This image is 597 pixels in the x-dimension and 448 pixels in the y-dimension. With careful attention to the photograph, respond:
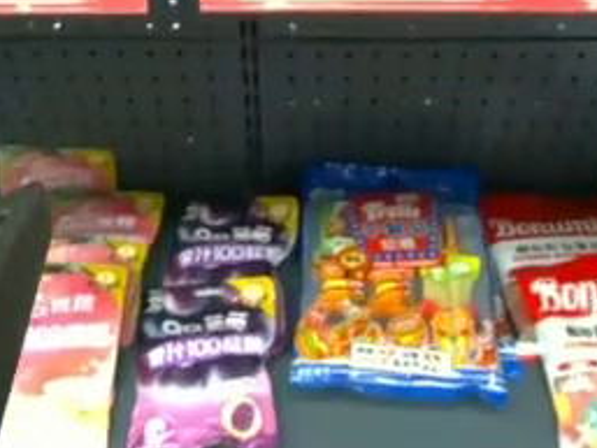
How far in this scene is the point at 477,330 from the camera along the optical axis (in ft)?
1.941

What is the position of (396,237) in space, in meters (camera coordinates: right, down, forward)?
(0.082, 0.013, 0.647)

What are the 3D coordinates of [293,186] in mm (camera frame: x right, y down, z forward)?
(-5, -34, 735)

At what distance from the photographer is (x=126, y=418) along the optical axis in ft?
1.858

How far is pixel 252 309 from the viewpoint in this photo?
24.48 inches

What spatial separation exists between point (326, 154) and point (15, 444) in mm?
361

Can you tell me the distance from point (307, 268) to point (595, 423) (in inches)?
9.72

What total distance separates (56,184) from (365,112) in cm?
29.7

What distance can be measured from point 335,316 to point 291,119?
191 millimetres

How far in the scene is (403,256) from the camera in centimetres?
63.6

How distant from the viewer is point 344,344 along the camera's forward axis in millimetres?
579

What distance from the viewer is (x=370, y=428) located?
0.559 metres

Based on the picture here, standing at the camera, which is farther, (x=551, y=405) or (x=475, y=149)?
(x=475, y=149)

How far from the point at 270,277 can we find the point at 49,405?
200mm

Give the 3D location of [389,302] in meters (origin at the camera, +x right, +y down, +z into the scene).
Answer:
(0.071, 0.063, 0.604)

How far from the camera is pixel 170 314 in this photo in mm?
624

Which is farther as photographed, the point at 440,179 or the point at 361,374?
the point at 440,179

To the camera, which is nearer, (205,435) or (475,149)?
(205,435)

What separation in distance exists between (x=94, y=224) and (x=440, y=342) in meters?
0.322

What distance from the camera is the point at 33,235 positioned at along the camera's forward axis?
0.372 feet

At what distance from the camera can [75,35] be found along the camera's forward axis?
0.631m
